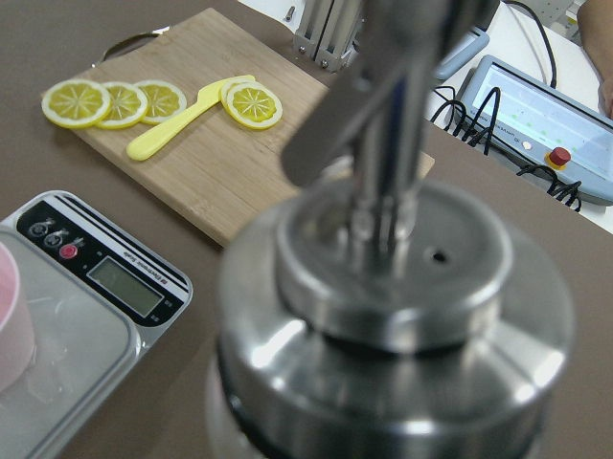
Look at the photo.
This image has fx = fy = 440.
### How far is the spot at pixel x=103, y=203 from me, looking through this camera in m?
Roughly 0.381 metres from the viewpoint.

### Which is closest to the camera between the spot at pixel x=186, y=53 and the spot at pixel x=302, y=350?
That's the spot at pixel x=302, y=350.

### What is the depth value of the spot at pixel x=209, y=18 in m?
Estimated at 0.527 metres.

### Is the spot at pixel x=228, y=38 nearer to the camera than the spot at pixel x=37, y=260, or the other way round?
The spot at pixel x=37, y=260 is closest.

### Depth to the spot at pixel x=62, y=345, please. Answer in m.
The spot at pixel x=62, y=345 sits about 0.280 metres away.

